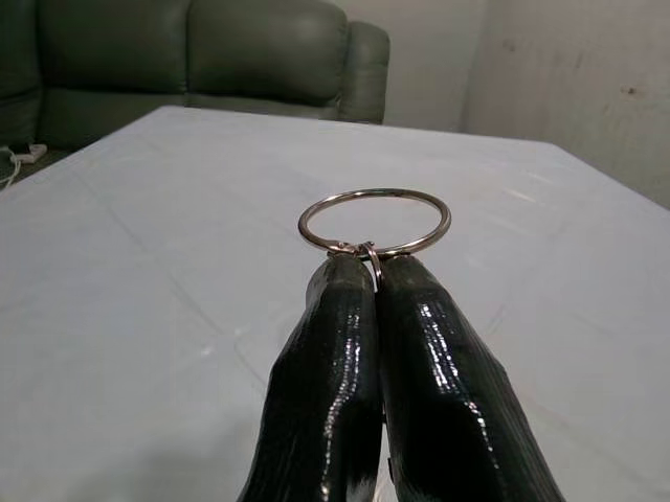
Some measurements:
Q: Is the point at (579,144) further away from the camera than the point at (557,253)?
A: Yes
Q: I'd like to know the distance between the point at (563,77) and the point at (579,482). Report lengths in m. No need to be exact. Tell me briefly.
A: roughly 1.07 meters
Q: Depth estimate for the point at (563,77), please. Report lengths in m. No need to be exact. Tell me briefly.
A: Roughly 1.01 meters from the viewpoint.
Q: From the camera, how far is the point at (142,486) (m)? No need to be exact. Tell me briefly.
A: 0.16 meters.
Q: Can you tell if the point at (555,323) is closer to the camera than the point at (67,227)?
A: Yes
Q: The point at (579,482) is how far from the camera (m)? No need to be exact. Tell me briefly.
A: Approximately 0.18 meters.
Q: If you measured straight from the point at (555,323) to the point at (67,227) with a ruler, what would you get (m)? No need to be exact. Tell me briefly.
A: Roughly 0.37 meters.
